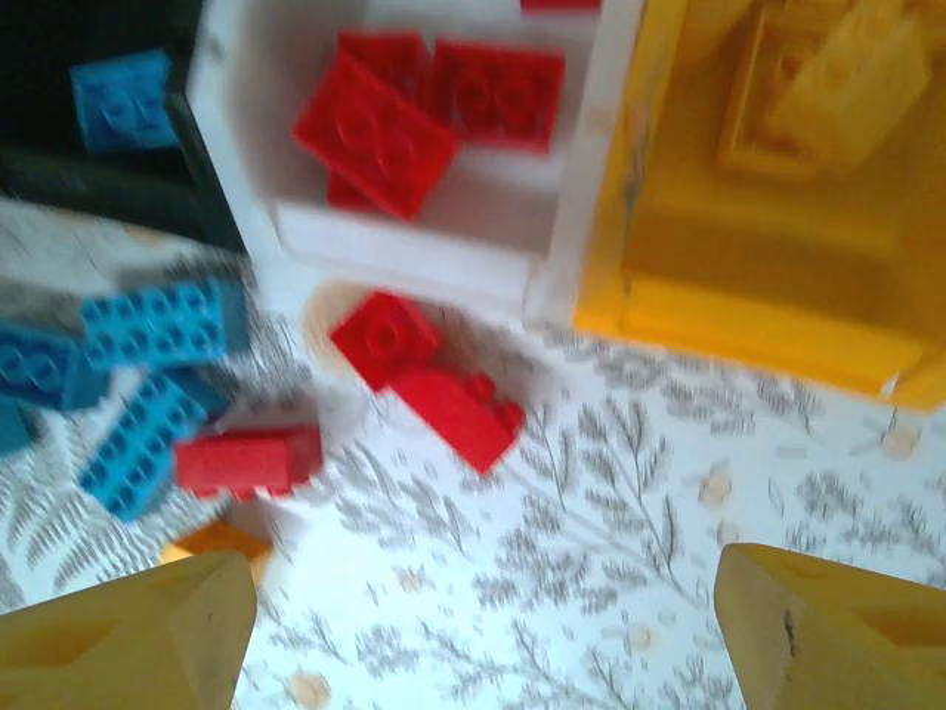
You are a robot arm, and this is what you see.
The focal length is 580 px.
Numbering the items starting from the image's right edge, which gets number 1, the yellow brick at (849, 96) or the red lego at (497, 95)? the yellow brick
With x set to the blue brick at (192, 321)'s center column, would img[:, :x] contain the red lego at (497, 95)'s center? no
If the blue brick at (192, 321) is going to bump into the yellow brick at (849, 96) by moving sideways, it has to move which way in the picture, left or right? right
